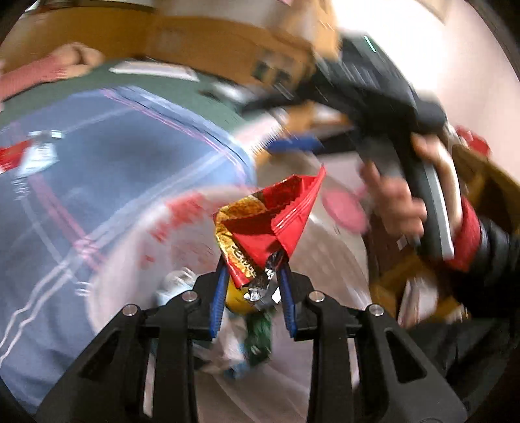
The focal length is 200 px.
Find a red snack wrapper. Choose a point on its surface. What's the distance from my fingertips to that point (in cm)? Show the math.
Where the fingertips would meet: pixel (251, 261), depth ≈ 13.1 cm
Red snack wrapper: pixel (259, 229), depth ≈ 9.6 cm
Ahead = object depth − fingertip depth = 9.6 − 13.1 = -3.5 cm
Right of the fingertips ≈ 0.4 cm
Down from the fingertips ≈ -2.5 cm
Distance = √(ahead² + right² + down²) = √((-3.5)² + 0.4² + (-2.5)²) = 4.3 cm
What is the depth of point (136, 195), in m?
0.235
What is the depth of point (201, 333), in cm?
6.1
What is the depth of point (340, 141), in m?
0.175
